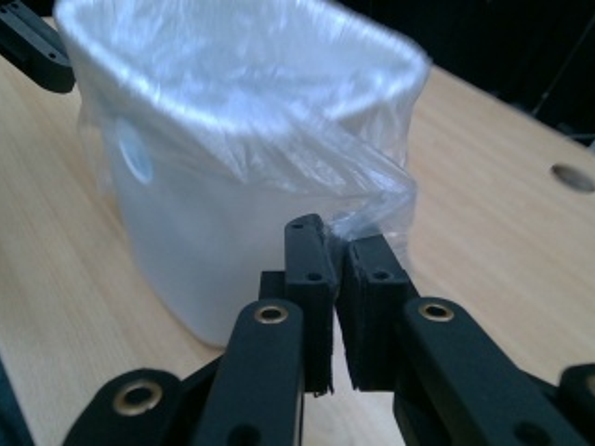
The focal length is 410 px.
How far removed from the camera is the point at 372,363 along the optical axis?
8.1 centimetres

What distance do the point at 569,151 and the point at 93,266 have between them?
0.524 meters

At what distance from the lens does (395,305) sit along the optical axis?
7.7 cm

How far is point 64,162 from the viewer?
322 millimetres

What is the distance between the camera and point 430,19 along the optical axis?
154.3 cm

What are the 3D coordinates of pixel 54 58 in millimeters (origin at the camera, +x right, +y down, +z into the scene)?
(-122, -83, 200)

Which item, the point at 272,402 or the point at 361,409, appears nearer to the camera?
the point at 272,402

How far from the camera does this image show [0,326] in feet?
0.729

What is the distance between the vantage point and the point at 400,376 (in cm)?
7.9

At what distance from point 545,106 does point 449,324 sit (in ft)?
7.814

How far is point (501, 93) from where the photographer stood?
7.137 feet

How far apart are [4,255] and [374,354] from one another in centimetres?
26.6

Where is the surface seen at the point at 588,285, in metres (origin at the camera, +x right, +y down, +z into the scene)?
(0.236, 0.050, 0.326)

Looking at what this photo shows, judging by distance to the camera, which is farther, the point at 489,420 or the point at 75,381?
the point at 75,381

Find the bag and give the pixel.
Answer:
(370, 186)

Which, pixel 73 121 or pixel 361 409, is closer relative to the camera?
pixel 361 409

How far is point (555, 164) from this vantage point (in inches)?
17.99

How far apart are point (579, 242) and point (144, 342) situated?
14.56 inches
